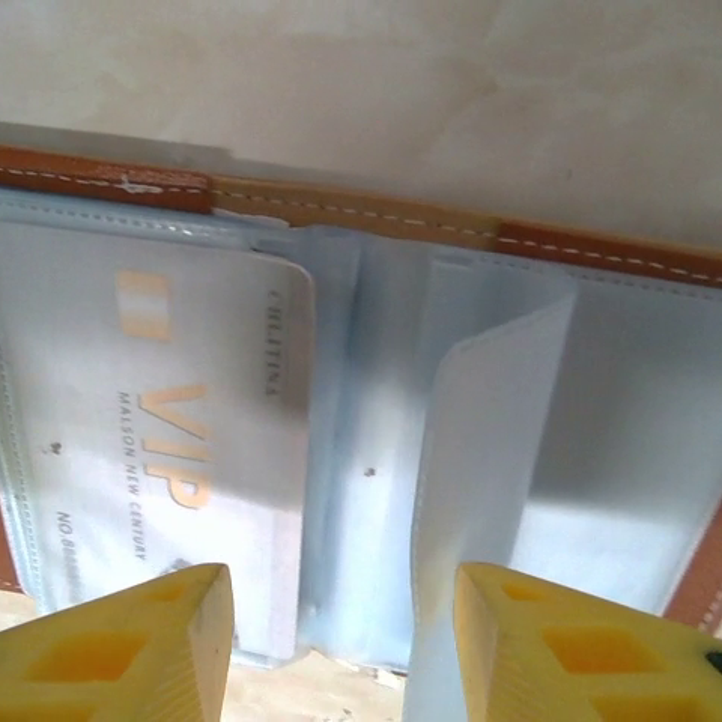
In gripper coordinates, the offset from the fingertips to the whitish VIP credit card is 0.032 meters to the left, 0.022 meters up and 0.021 meters forward.
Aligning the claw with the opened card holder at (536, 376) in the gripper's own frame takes 0.032 meters to the right and 0.028 meters up.
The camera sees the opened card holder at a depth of 0.099 meters.
